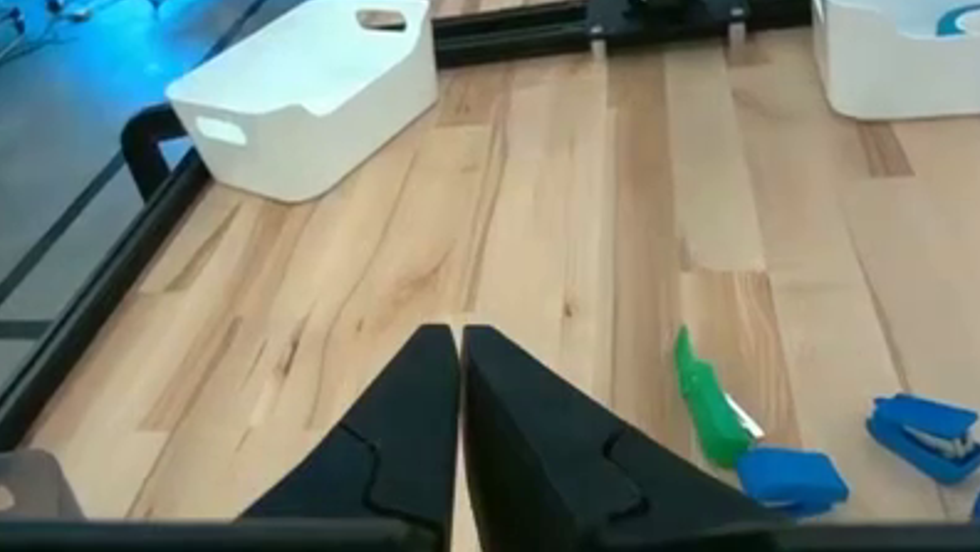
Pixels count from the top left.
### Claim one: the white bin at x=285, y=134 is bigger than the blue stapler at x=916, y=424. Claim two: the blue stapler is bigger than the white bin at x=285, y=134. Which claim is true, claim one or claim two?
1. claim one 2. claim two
1.

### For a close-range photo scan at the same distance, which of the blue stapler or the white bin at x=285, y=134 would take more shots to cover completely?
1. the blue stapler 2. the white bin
2.

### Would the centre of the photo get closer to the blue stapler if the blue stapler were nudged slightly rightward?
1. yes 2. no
2.

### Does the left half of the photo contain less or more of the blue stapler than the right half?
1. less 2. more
1.

